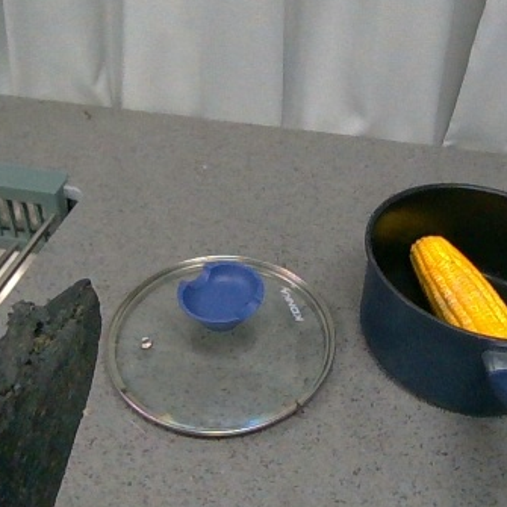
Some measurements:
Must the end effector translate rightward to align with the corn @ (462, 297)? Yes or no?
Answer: Yes
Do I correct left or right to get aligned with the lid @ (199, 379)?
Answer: Left
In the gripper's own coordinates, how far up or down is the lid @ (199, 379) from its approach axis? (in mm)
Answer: 258 millimeters down
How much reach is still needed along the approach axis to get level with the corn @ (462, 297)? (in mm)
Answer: 248 millimeters
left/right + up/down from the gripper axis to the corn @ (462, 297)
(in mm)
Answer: 109 millimeters right, then 207 millimeters down
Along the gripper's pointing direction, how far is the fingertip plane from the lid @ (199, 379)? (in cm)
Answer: 22.2 centimeters
